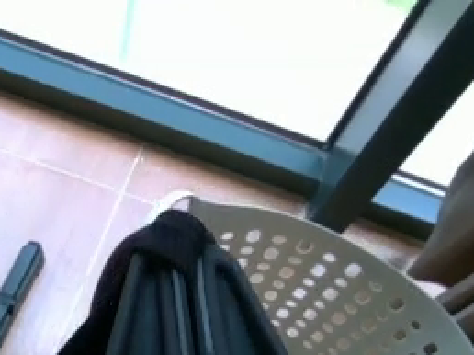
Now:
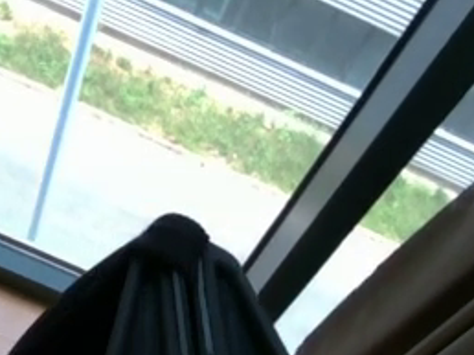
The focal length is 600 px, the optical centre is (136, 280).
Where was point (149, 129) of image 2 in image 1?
out of view
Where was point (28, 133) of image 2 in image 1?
out of view
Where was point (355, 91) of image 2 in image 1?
out of view
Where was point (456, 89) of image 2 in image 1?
out of view
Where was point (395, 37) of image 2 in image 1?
out of view
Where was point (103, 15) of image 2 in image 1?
out of view
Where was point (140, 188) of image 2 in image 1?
out of view
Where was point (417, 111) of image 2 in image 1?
out of view
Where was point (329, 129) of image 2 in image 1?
out of view
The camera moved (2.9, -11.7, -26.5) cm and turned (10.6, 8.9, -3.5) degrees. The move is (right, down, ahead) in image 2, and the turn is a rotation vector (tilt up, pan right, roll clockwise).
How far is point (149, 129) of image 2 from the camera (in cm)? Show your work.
In image 1: out of view, so can't triangulate
Depth ≈ 109.7 cm
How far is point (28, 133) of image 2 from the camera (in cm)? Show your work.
In image 1: out of view, so can't triangulate
Depth ≈ 115.8 cm
